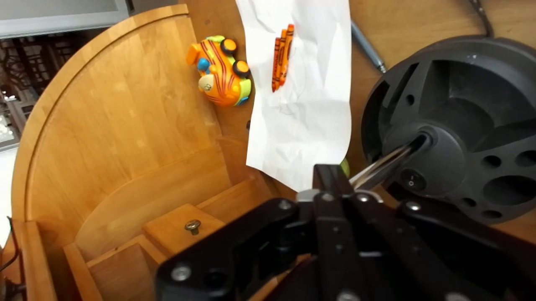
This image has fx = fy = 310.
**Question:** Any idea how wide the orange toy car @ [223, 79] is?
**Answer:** The real width of the orange toy car @ [223, 79] is roughly 8.6 centimetres.

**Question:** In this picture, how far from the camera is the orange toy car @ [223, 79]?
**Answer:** As far as I can tell, the orange toy car @ [223, 79] is 50.5 centimetres from the camera.

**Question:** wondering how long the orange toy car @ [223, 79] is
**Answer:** The actual length of the orange toy car @ [223, 79] is close to 12.1 centimetres.

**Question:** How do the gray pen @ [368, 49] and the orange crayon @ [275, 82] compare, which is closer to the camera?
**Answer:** In this photo, of the gray pen @ [368, 49] and the orange crayon @ [275, 82], the one closer to the camera is the gray pen.

